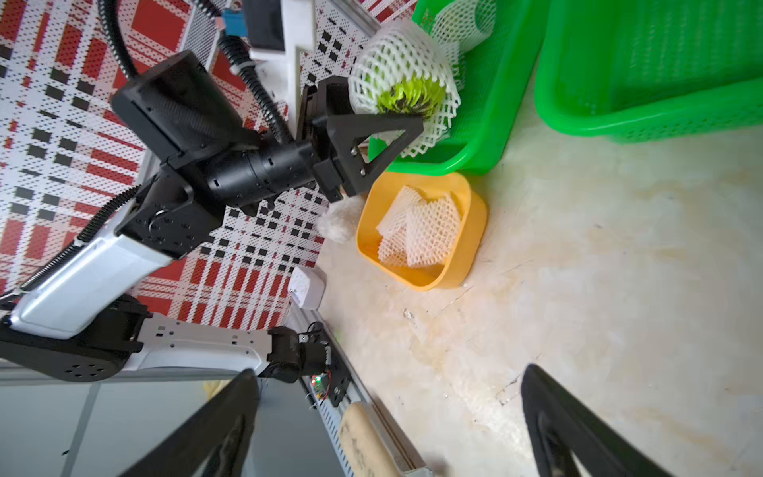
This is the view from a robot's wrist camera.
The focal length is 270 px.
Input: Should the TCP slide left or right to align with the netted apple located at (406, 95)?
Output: The netted apple located at (406, 95)? right.
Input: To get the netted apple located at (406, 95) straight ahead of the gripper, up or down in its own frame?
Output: Go up.
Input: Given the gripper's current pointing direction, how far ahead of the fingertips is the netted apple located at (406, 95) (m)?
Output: Looks like 0.18m.
